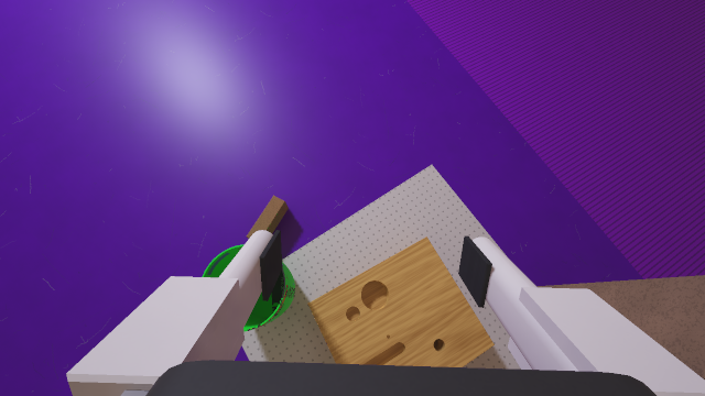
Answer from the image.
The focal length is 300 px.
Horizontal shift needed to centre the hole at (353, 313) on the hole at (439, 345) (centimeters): 11.3
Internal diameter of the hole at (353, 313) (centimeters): 1.8
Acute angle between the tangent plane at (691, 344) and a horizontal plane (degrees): 90
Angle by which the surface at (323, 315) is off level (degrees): 0
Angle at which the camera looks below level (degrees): 71
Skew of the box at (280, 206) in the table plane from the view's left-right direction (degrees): 62
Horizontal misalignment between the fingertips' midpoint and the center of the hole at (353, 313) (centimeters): 3.9
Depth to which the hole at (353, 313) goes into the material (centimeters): 0.8
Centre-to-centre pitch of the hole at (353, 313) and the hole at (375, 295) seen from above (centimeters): 3.6
